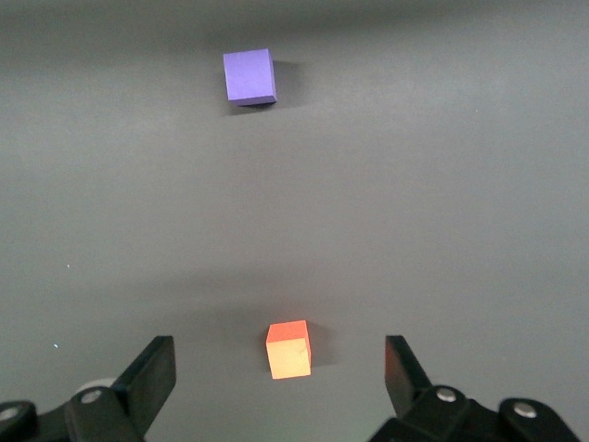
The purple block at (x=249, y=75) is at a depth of 47.9 cm.
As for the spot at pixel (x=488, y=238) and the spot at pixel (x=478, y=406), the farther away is the spot at pixel (x=488, y=238).
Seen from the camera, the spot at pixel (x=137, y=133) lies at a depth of 55.7 cm.
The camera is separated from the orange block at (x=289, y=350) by 54.2 cm.
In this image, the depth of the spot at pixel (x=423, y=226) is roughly 56.0 cm.
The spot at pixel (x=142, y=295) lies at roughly 60.6 cm from the camera.
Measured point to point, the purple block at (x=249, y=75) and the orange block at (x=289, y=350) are 39.9 cm apart.
